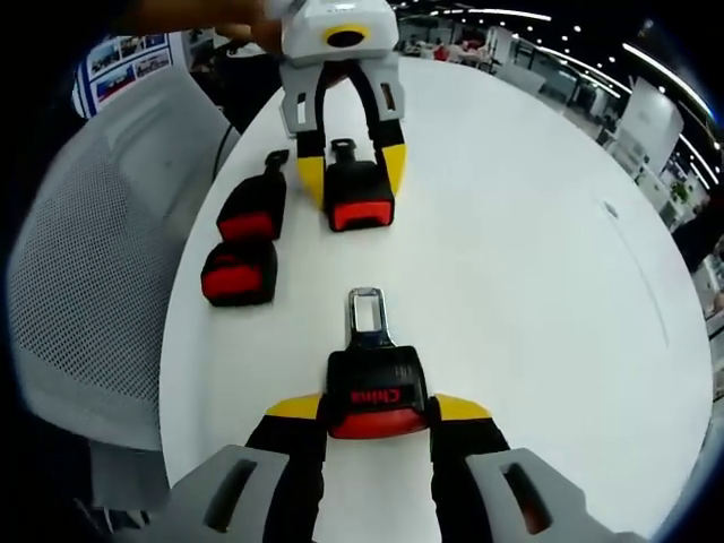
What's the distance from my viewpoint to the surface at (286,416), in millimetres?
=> 78 millimeters
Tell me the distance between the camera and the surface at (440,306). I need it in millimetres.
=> 159 millimeters
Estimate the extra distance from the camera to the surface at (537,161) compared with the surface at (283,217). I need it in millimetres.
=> 93 millimeters
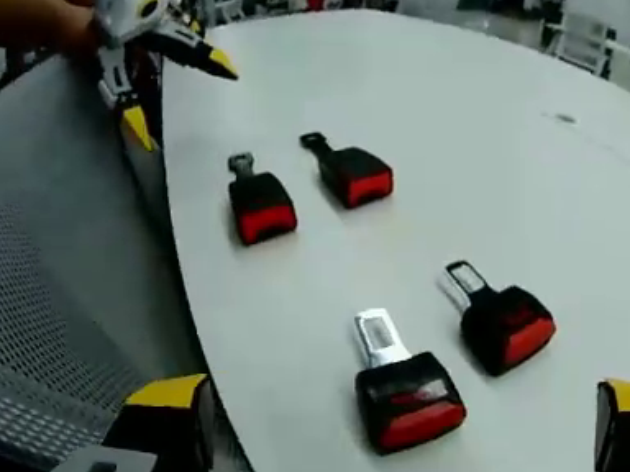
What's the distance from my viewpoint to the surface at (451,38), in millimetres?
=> 967 millimeters
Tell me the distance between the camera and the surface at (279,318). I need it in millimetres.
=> 239 millimeters
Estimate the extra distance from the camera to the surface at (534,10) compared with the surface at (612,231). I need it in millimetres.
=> 3352 millimeters
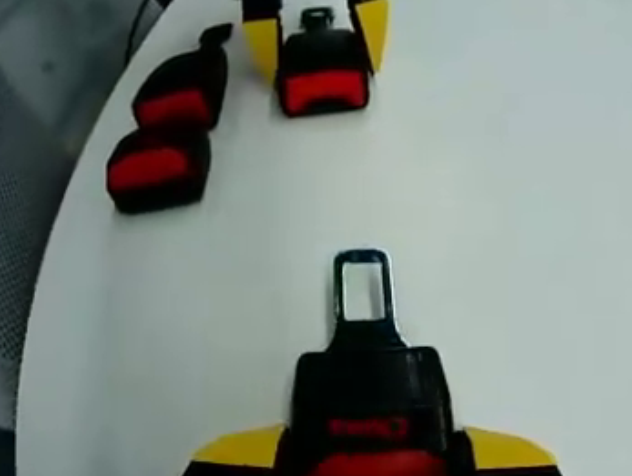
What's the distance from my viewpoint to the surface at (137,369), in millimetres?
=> 149 millimeters
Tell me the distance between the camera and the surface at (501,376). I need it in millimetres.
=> 130 millimeters
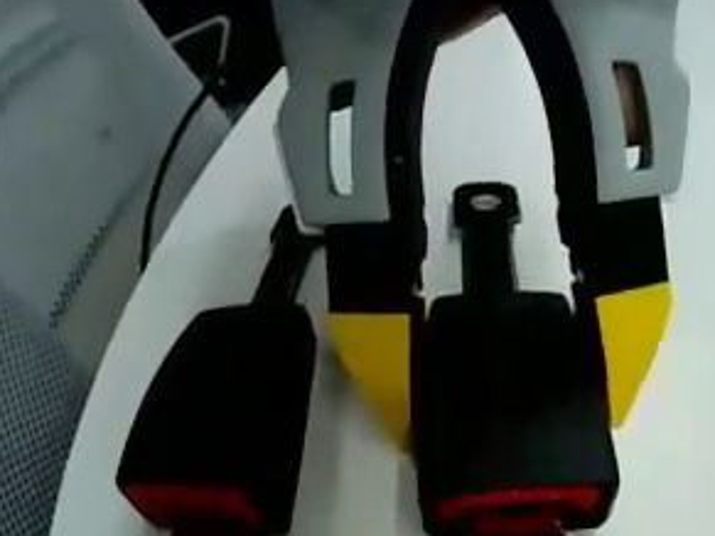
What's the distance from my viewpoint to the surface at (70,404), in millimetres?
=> 235 millimeters
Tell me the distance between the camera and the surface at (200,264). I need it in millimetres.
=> 248 millimeters
